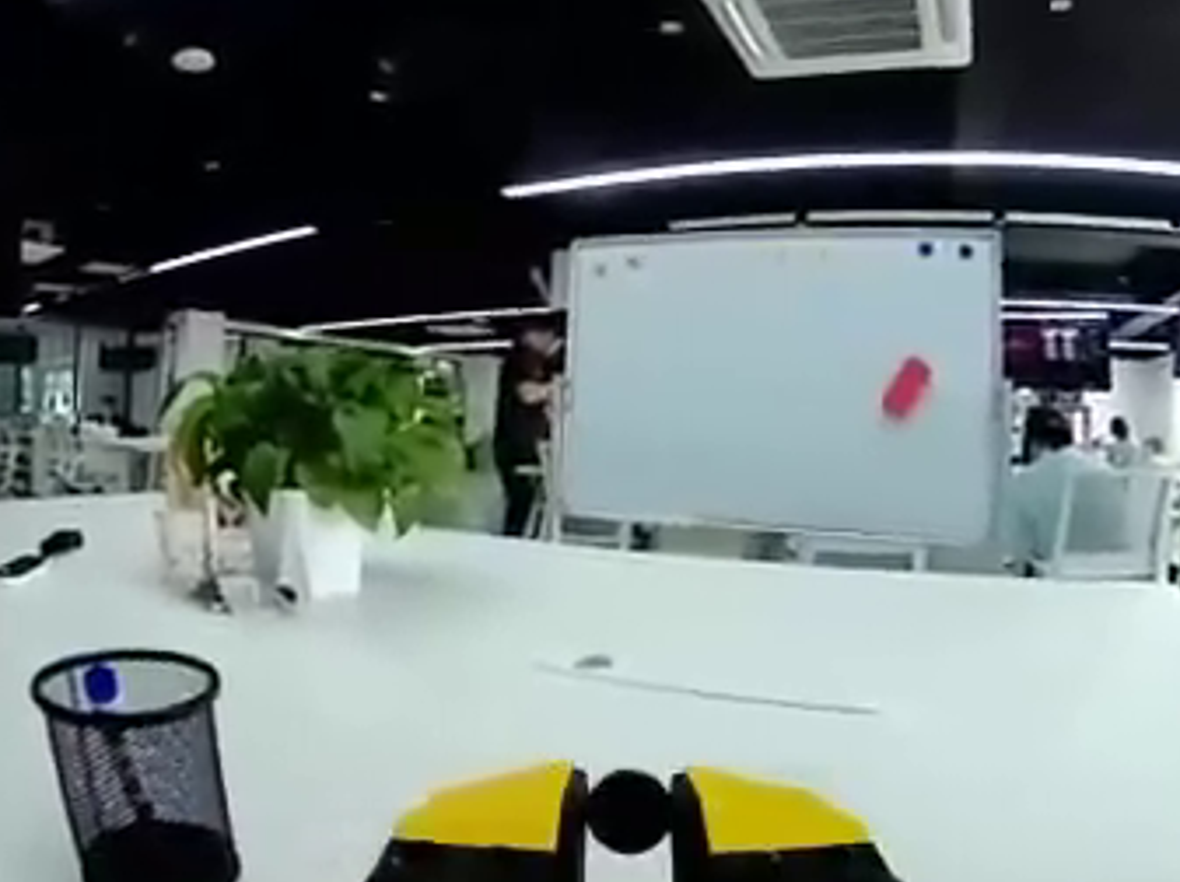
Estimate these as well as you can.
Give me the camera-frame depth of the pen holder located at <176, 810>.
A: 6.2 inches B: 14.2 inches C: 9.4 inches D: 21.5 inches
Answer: C
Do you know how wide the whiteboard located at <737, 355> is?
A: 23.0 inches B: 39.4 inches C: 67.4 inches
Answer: A
